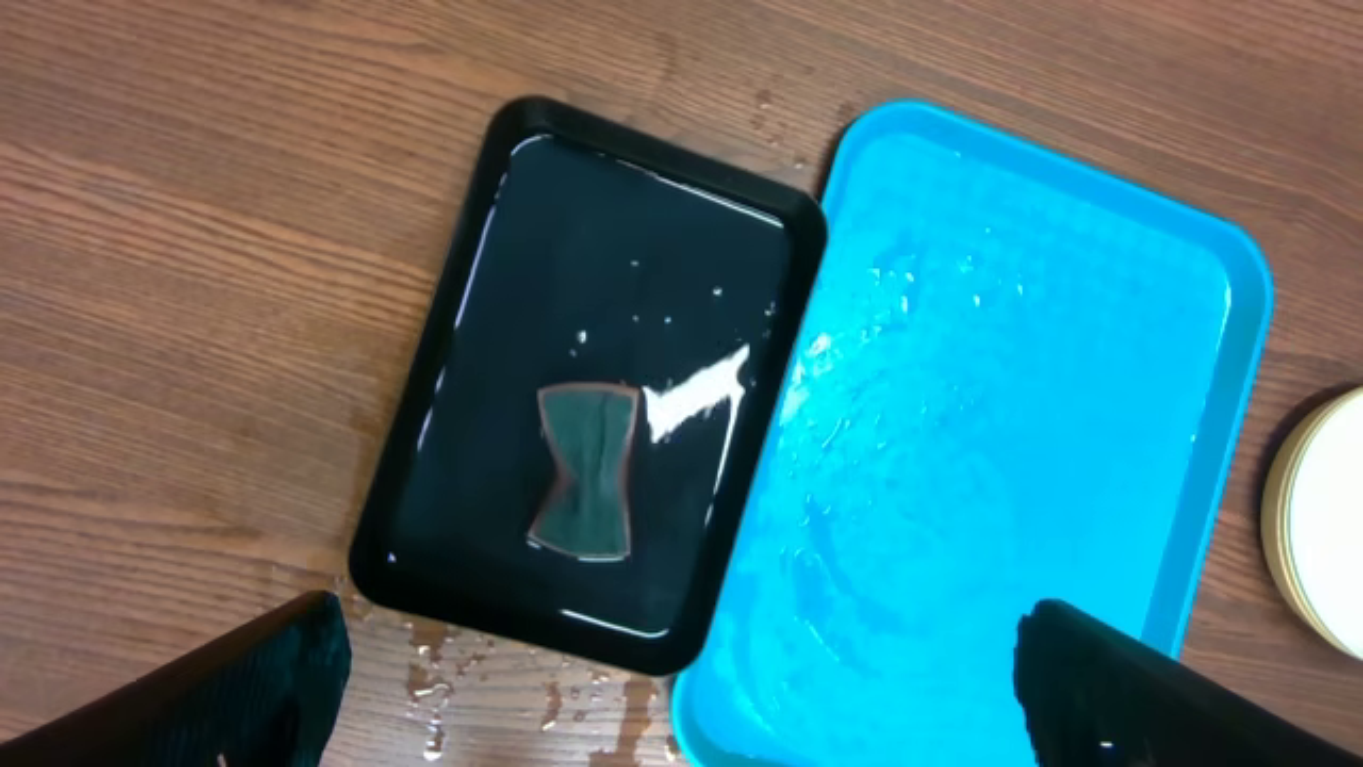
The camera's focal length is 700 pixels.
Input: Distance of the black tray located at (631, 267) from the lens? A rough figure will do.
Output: 393 mm
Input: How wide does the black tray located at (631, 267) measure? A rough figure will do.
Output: 193 mm
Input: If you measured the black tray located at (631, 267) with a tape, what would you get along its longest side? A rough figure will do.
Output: 280 mm
